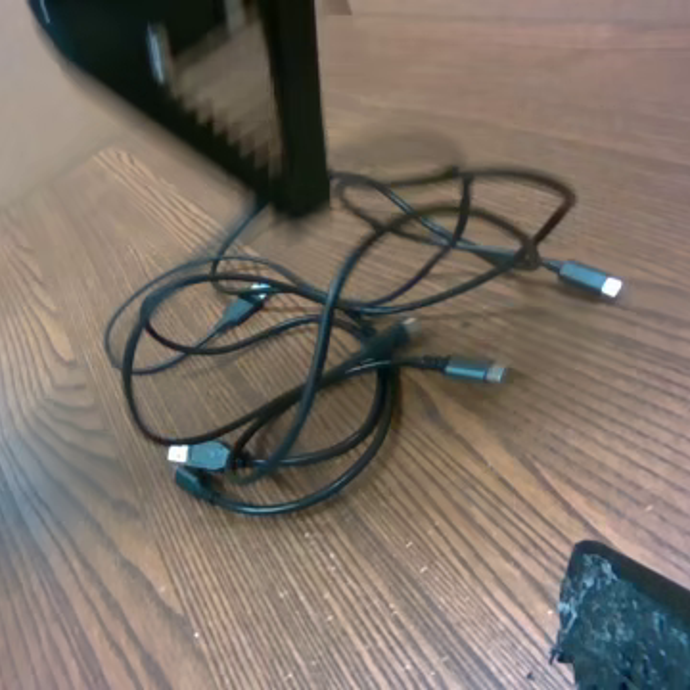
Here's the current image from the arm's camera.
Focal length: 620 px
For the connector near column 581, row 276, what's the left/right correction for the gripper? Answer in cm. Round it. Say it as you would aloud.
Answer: Right seventeen centimetres.
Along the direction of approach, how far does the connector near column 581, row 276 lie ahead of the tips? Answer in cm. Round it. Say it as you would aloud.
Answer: Twenty-four centimetres.
